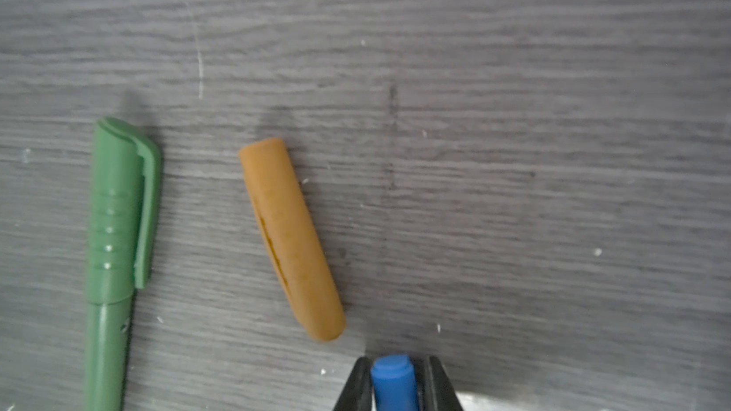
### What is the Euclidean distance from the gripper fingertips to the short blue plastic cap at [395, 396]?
14mm

